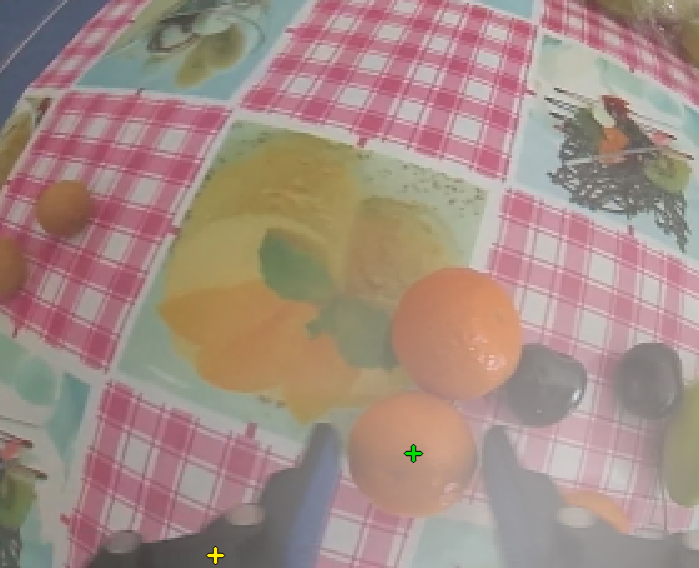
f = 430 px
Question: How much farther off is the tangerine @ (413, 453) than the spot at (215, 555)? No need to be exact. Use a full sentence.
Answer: Subtracting the depth of the spot at (215, 555) from that of the tangerine @ (413, 453) gives 4 centimeters.

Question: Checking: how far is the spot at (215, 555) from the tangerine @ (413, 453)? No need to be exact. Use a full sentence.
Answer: Taking depth into account, the spot at (215, 555) and the tangerine @ (413, 453) are 6 centimeters apart.

